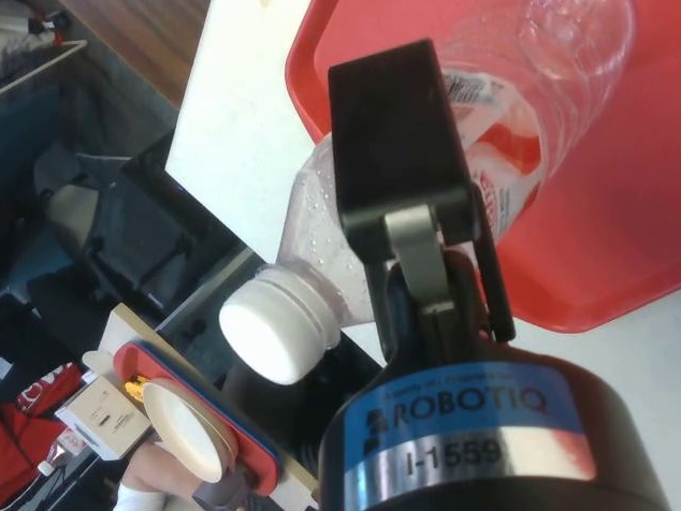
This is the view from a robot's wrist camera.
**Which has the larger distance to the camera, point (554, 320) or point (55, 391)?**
The more distant is point (55, 391).

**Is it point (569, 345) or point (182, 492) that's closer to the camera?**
Pretty sure it's point (569, 345).

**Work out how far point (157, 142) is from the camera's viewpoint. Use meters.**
Estimated at 1.46 m.

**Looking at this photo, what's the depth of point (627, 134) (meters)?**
Close to 0.33 m.

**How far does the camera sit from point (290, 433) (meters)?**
About 1.68 m.

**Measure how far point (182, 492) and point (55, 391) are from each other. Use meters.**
About 1.36 m, straight-line.

